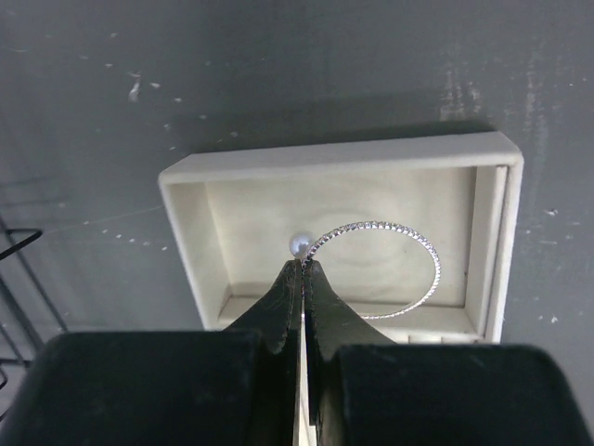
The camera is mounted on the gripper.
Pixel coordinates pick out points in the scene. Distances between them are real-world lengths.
Prompt: Please determine how far apart the spot at pixel <374, 87> and the spot at pixel <346, 177> are. Reply in plain English.
Response: The segment joining the spot at pixel <374, 87> and the spot at pixel <346, 177> has a length of 37 millimeters.

Prompt: Tell me the distance from the camera to the spot at pixel <397, 271>. Reply in plain English.
Response: From where the picture was taken, the spot at pixel <397, 271> is about 171 millimeters away.

Prompt: Looking at this photo, what's the depth of the spot at pixel <398, 118>? Reply in plain English.
Response: Along the camera's viewing axis, the spot at pixel <398, 118> is 144 millimeters out.

Prompt: Which is further off, the spot at pixel <374, 87> or the spot at pixel <251, 205>? Reply in plain English.
Response: Comparing the spot at pixel <374, 87> with the spot at pixel <251, 205>, the object at greater depth is the spot at pixel <251, 205>.

Prompt: Depth to the spot at pixel <346, 177>, please. Reply in plain English.
Response: The picture puts the spot at pixel <346, 177> at a depth of 154 millimeters.

Prompt: Quick one: depth of the spot at pixel <411, 56>? Reply in plain English.
Response: The spot at pixel <411, 56> has a depth from the camera of 133 millimeters.

